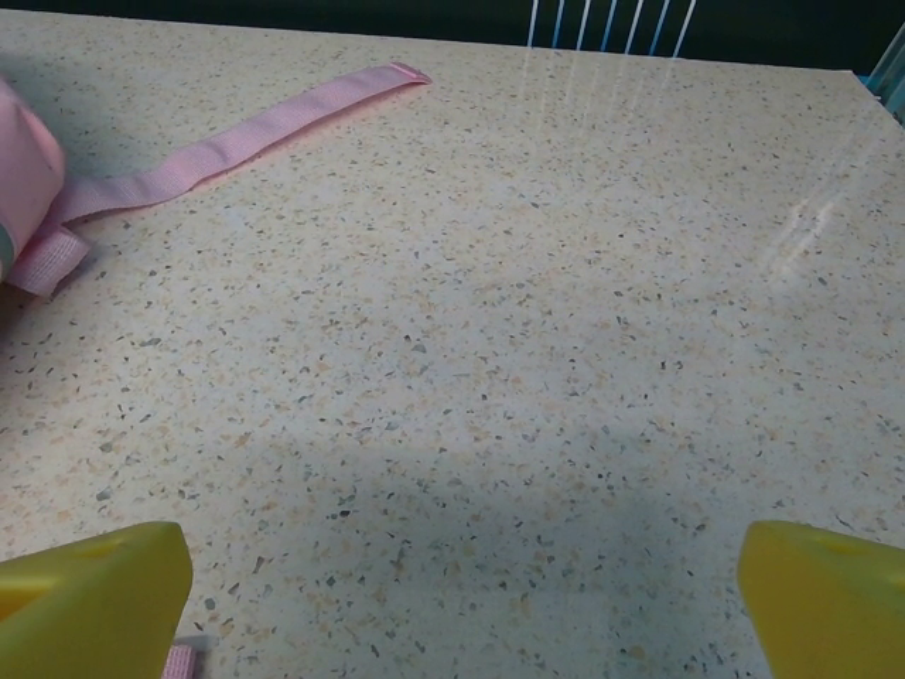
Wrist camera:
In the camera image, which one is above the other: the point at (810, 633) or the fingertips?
The fingertips.

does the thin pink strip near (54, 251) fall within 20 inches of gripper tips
Yes.

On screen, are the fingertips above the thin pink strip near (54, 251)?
No.

